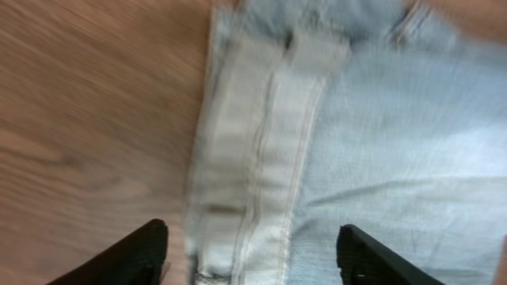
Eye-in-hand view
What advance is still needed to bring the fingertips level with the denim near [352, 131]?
Approximately 11.7 centimetres.
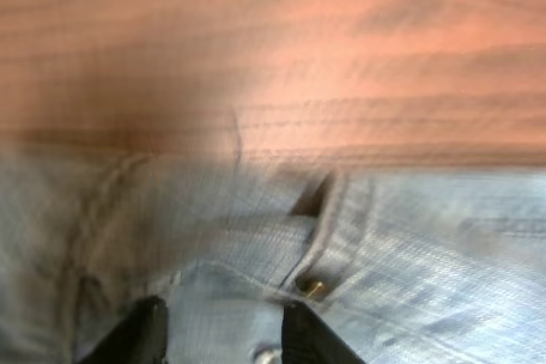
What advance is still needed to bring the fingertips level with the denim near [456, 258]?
Approximately 5.2 centimetres.
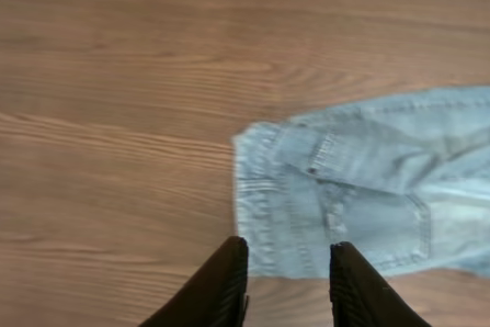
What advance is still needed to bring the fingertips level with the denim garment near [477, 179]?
Approximately 31.0 centimetres.
